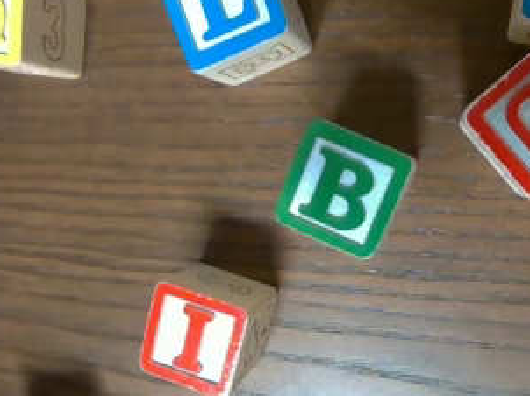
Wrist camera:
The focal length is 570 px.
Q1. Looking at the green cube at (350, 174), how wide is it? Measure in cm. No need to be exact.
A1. 3 centimetres

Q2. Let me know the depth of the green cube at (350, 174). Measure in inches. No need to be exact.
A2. 6 inches

